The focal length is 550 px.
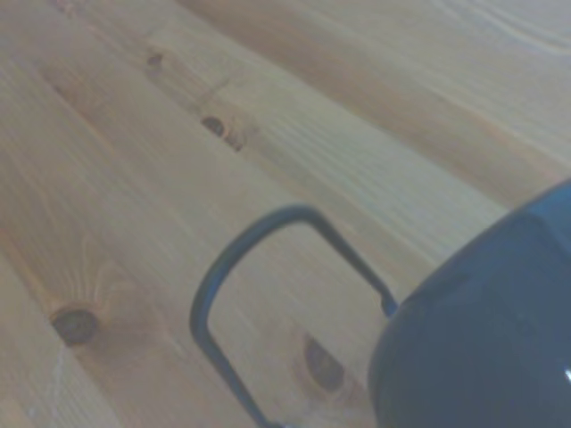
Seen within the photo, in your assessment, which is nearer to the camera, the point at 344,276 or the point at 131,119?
the point at 344,276

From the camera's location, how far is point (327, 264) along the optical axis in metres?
0.275

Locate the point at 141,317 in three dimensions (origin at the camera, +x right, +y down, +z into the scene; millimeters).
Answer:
(-75, 53, 289)

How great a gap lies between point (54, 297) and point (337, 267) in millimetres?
160

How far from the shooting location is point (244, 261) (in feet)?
0.944

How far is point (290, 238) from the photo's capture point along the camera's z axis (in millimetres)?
286

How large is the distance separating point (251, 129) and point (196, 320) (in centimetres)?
11.7

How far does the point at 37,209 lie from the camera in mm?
341

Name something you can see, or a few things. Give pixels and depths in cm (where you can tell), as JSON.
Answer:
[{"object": "stand", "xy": [225, 260], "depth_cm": 29.1}, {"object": "bowl", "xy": [486, 343]}]

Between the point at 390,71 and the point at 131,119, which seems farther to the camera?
the point at 131,119

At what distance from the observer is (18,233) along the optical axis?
0.338 metres

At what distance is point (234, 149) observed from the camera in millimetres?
322

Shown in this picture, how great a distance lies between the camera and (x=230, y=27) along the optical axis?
0.368 meters

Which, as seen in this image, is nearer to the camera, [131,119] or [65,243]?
[65,243]

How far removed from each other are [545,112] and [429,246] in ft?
0.303

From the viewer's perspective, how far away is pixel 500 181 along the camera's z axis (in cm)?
27.0

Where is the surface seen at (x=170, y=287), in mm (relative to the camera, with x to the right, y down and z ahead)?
(-60, 38, 293)

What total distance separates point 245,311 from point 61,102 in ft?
0.694
